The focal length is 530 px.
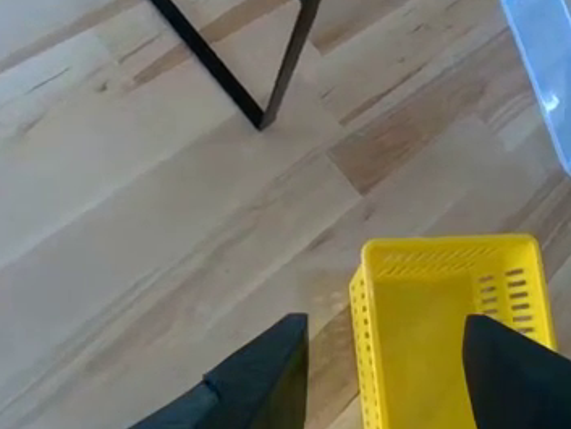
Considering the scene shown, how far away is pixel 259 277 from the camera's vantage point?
0.312m

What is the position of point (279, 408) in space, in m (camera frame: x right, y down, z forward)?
(-0.001, 0.028, 0.075)

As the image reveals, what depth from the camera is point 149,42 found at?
1.106 ft

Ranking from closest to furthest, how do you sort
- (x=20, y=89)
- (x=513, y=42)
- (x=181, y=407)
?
(x=181, y=407), (x=20, y=89), (x=513, y=42)

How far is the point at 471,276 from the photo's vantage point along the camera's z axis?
0.339m

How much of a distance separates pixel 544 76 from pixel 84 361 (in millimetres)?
369

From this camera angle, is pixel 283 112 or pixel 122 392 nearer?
pixel 122 392

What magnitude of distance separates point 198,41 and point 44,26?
0.086 meters

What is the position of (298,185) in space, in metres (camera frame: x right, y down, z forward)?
(0.009, -0.018, 0.334)

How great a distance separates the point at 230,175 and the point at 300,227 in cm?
5.2

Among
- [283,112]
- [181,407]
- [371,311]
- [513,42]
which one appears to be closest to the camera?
[181,407]

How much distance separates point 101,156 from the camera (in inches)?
12.25

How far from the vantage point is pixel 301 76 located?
0.356 meters

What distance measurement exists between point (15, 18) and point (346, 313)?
25.5 cm

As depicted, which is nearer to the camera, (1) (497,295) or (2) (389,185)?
(1) (497,295)

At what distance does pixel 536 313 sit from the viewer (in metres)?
0.289

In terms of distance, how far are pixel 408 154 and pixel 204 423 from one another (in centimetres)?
31.8

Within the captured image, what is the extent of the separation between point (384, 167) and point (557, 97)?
15.2cm

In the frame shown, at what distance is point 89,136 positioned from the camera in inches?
12.32

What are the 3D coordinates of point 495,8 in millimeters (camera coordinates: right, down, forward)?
(170, -166, 414)

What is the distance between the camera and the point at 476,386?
9.2 centimetres

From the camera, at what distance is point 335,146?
1.140ft
